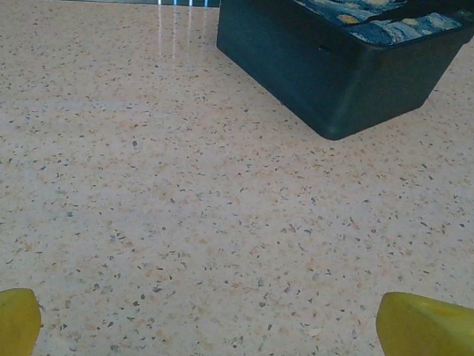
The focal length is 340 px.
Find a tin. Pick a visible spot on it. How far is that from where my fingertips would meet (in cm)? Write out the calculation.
Where the fingertips would meet: pixel (206, 310), depth ≈ 9.3 cm
Tin: pixel (334, 70), depth ≈ 23.1 cm
Ahead = object depth − fingertip depth = 23.1 − 9.3 = 13.8 cm
Right of the fingertips ≈ 8.8 cm
Down from the fingertips ≈ -11.1 cm
Distance = √(ahead² + right² + down²) = √(13.8² + 8.8² + (-11.1)²) = 19.8 cm
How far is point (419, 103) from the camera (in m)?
0.294
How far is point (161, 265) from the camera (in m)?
0.182
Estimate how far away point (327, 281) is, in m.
0.183
